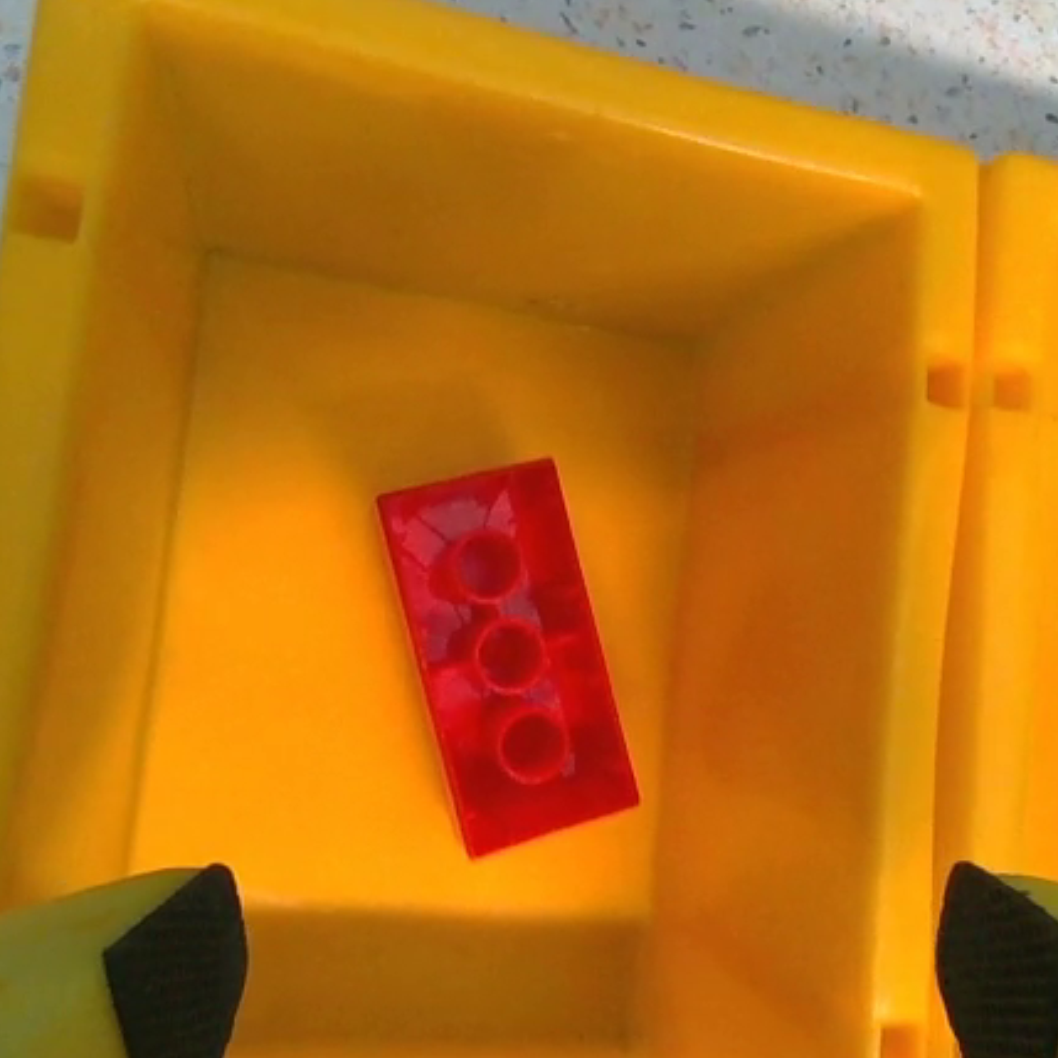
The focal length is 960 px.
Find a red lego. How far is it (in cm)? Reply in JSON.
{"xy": [484, 556], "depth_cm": 16.7}
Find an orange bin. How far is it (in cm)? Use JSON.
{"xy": [351, 242], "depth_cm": 16.2}
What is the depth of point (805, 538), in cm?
15.6
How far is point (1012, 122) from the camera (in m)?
0.232
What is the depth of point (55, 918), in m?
0.077
